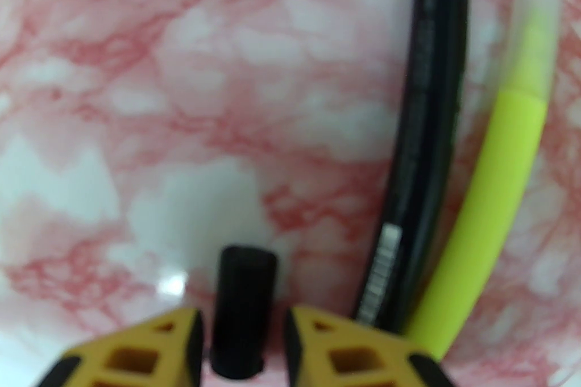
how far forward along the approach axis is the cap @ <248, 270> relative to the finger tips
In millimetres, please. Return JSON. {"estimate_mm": 8}
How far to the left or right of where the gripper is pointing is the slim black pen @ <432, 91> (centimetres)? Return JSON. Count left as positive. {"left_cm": -3.8}
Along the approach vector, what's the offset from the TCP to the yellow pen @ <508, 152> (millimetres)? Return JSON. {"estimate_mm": 6}
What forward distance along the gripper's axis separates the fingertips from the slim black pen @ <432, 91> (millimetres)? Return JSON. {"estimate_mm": 13}
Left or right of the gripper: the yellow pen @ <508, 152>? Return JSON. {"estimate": "right"}
